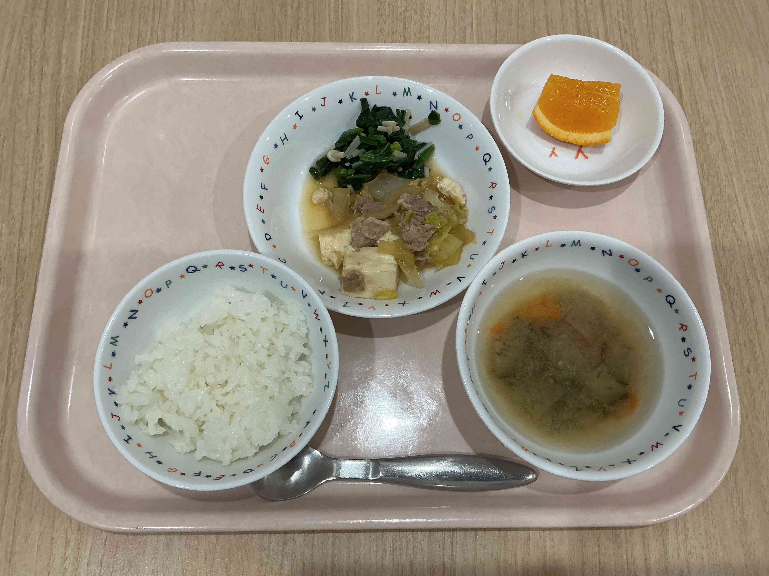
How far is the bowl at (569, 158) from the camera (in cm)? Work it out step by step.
Opposite edges: (489, 109), (663, 109)
Actual span across the view ≈ 10.4 cm
Apparent span = 663 - 489 = 174 px
Focal length ≈ 640 px
Distance = focal length · actual span / apparent span = 640 · 10.4 / 174 = 38.3 cm
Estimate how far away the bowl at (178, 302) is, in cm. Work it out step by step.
Opposite edges: (94, 369), (338, 369)
Actual span across the view ≈ 12.3 cm
Apparent span = 338 - 94 = 244 px
Distance = focal length · actual span / apparent span = 640 · 12.3 / 244 = 32.3 cm
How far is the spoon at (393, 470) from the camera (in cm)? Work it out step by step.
Opposite edges: (250, 484), (535, 470)
Actual span across the view ≈ 14.4 cm
Apparent span = √((535 - 250)² + (484 - 470)²) = 285 px
Distance = focal length · actual span / apparent span = 640 · 14.4 / 285 = 32.3 cm
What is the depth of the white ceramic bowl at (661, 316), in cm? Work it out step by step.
Opposite edges: (455, 351), (709, 351)
Actual span across the view ≈ 13.0 cm
Apparent span = 709 - 455 = 254 px
Distance = focal length · actual span / apparent span = 640 · 13.0 / 254 = 32.8 cm
